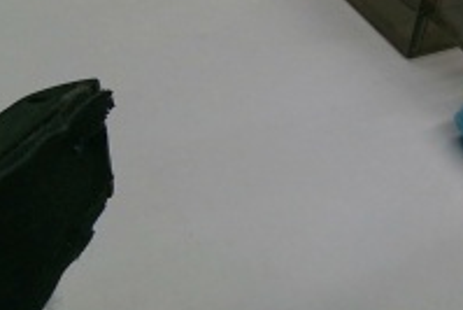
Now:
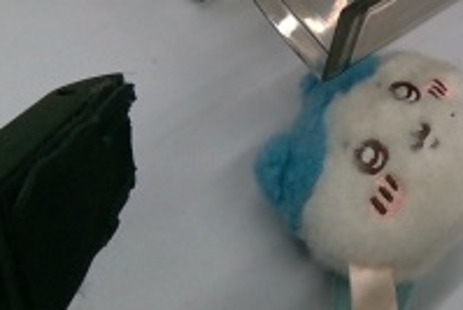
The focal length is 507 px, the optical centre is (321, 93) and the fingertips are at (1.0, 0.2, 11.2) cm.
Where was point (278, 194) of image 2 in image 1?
out of view
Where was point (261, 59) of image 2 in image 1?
[447, 88]
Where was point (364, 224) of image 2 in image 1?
out of view
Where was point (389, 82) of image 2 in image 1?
out of view
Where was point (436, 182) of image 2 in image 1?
out of view
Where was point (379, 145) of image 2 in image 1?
out of view
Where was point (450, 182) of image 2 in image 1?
out of view
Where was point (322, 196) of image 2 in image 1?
out of view
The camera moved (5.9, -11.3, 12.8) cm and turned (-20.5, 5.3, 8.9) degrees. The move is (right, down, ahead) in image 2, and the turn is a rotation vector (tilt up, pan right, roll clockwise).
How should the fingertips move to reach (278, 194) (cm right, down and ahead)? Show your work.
In image 1: out of view, so can't triangulate
Depth by eye ≈ 12.7 cm
Right of the camera = (x - centre x) × depth / focal length = (278 - 321) × 12.7 / 507 = -1.1 cm
Down from the camera = (y - centre y) × depth / focal length = (194 - 93) × 12.7 / 507 = 2.5 cm
Offset = (right, down, depth) - fingertips = (-1.1, 2.5, 12.7) - (1.0, 0.2, 11.2) = (-2.1, 2.3, 1.5) cm
Would closing now pinch that exact spot? no
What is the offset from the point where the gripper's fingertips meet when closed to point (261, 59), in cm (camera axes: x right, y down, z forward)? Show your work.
In image 1: (447, 88)
Lens distortion: small
Without the rotation = (447, 88) rotated by (20.5, -5.3, -8.9) degrees = (388, -117)
Parallax in y = -117 - 59 = -176 px
Pixels from centre = -117 - 93 = -210 px
Depth = (focal length × move down - pixels from centre × move ahead) / parallax = (507 × (-11.3) - (-210) × 12.8) / (-176) = (-5729.1 - (-2688)) / (-176) = -3041.1 / (-176) = 17.3 cm
Right of the camera = (x - centre x) × depth / focal length = (261 - 321) × 17.3 / 507 = -2.0 cm
Down from the camera = (y - centre y) × depth / focal length = (59 - 93) × 17.3 / 507 = -1.2 cm
Offset = (right, down, depth) - fingertips = (-2.0, -1.2, 17.3) - (1.0, 0.2, 11.2) = (-3.0, -1.4, 6.1) cm
Would closing now pinch that exact spot? no
